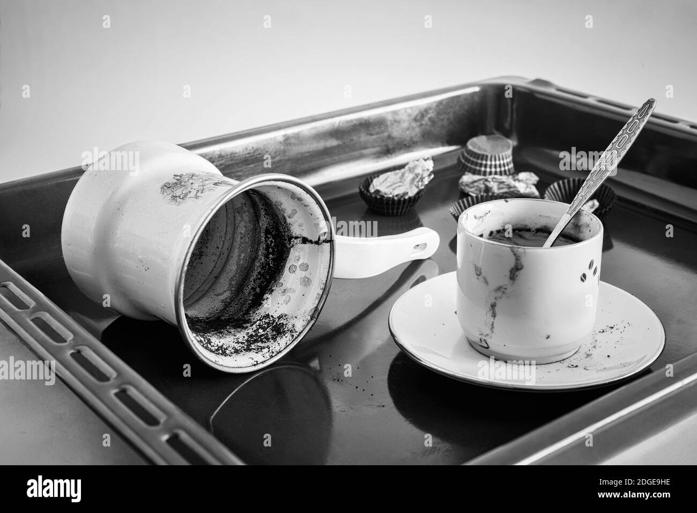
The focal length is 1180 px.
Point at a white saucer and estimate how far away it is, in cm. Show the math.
Location: (580, 371)
Edges: (390, 331), (661, 350)
Size in pixels = √((661 - 390)² + (350 - 331)²) = 272 px
True size ≈ 11.0 cm
Depth = focal length · true size / size in pixels = 1180 · 11.0 / 272 = 47.7 cm
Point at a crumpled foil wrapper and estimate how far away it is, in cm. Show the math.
Location: (501, 185)
Edges: (459, 183), (534, 186)
Size in pixels = √((534 - 459)² + (186 - 183)²) = 75 px
True size ≈ 4.2 cm
Depth = focal length · true size / size in pixels = 1180 · 4.2 / 75 = 66.1 cm
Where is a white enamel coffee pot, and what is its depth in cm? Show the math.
Location: (215, 250)
Edges: (64, 219), (429, 255)
Size in pixels = √((429 - 64)² + (255 - 219)²) = 367 px
True size ≈ 15.7 cm
Depth = focal length · true size / size in pixels = 1180 · 15.7 / 367 = 50.5 cm
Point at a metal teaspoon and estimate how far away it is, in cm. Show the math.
Location: (605, 165)
Edges: (545, 247), (654, 99)
Size in pixels = √((654 - 545)² + (247 - 99)²) = 184 px
True size ≈ 7.5 cm
Depth = focal length · true size / size in pixels = 1180 · 7.5 / 184 = 48.1 cm
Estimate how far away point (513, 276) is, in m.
0.45
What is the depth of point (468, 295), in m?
0.47
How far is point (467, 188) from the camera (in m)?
0.66
